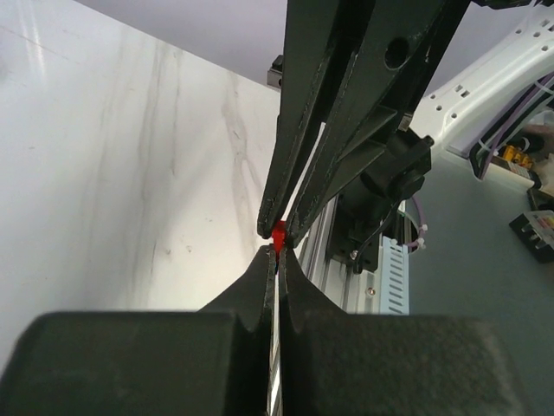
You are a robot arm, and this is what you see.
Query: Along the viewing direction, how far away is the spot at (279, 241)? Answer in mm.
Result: 142 millimetres
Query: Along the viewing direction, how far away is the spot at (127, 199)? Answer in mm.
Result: 390 millimetres
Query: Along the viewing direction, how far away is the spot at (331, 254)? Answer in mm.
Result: 431 millimetres
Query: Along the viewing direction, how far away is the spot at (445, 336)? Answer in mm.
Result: 33 millimetres
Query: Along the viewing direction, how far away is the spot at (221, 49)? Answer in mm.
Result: 652 millimetres
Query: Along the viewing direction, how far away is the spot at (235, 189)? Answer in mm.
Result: 454 millimetres
